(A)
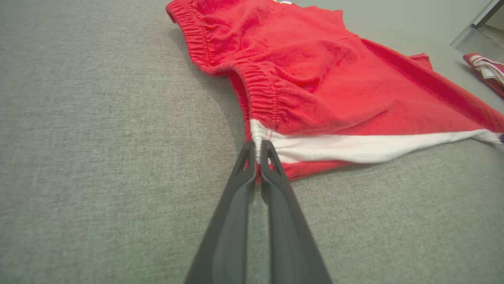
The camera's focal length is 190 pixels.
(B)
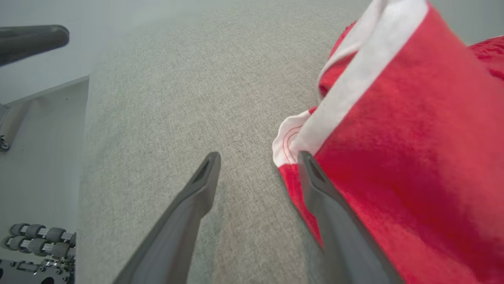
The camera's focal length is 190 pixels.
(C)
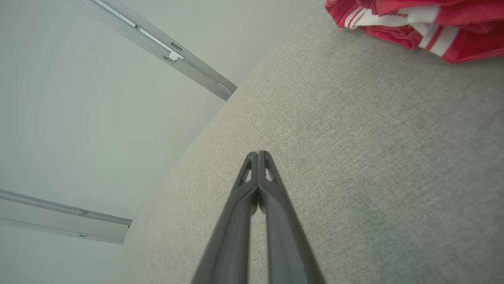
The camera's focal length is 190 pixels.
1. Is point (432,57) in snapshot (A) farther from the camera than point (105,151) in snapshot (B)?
Yes.
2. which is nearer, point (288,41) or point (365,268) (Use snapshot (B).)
Point (365,268).
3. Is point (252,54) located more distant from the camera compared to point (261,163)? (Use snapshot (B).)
Yes.
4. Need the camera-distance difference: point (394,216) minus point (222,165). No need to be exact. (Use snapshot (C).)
-17 centimeters.
